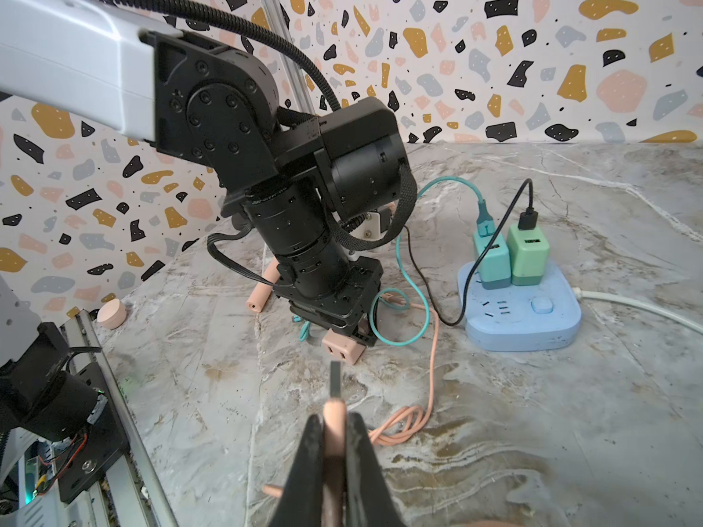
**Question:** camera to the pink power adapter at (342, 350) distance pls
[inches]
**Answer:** 12.6 in

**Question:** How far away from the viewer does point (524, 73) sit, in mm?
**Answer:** 535 mm

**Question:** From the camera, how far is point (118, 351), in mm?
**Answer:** 460 mm

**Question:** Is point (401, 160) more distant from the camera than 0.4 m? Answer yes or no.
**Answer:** No

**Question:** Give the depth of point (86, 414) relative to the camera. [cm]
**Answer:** 35.5 cm

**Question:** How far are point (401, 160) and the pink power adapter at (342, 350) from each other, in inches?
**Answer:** 7.8 in

